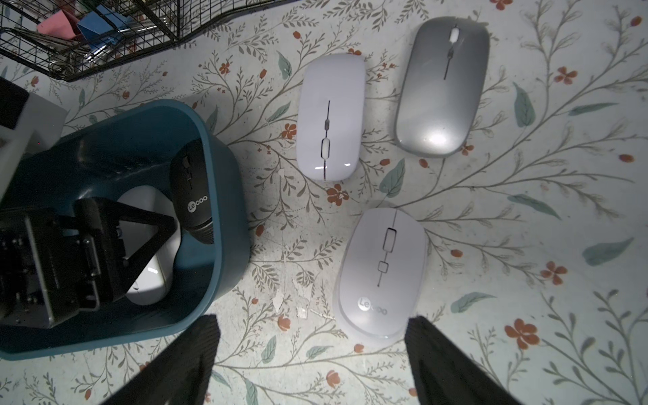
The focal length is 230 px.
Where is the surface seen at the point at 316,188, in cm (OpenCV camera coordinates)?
(0.1, -0.9, 21.3)

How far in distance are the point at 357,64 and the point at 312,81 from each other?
43 millimetres

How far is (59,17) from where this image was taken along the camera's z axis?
0.275m

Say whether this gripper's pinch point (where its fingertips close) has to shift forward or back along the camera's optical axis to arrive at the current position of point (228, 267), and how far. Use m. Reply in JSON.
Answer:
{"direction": "forward", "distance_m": 0.071}

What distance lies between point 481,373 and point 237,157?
9.12 inches

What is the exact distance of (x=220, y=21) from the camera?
10.49 inches

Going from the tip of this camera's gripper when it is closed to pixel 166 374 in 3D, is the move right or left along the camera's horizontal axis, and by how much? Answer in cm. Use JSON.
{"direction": "left", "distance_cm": 4.2}

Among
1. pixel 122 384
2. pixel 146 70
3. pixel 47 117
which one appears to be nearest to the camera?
pixel 47 117

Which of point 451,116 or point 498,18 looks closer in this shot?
point 451,116

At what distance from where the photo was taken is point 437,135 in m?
0.177

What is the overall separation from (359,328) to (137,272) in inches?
6.81

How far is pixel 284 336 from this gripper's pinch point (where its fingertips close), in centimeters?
12.8

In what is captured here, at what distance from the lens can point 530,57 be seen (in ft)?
0.606

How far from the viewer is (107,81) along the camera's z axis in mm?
295

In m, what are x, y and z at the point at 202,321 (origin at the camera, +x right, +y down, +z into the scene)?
(-0.043, 0.044, 0.086)

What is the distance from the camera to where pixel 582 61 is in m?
0.176

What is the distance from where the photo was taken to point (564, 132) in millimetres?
173

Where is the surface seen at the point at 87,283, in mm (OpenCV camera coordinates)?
(-147, 51, 146)

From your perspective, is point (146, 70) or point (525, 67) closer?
point (525, 67)

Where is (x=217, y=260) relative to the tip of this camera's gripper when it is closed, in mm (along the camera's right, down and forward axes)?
(-66, -12, 57)

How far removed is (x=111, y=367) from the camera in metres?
0.237

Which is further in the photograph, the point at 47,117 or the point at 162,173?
the point at 162,173

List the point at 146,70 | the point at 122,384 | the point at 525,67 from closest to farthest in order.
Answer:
the point at 525,67 < the point at 122,384 < the point at 146,70

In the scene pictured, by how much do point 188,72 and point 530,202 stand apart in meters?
0.356

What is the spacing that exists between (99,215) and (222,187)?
0.079 m

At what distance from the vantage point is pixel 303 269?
0.206m

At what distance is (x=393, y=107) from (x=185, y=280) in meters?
0.251
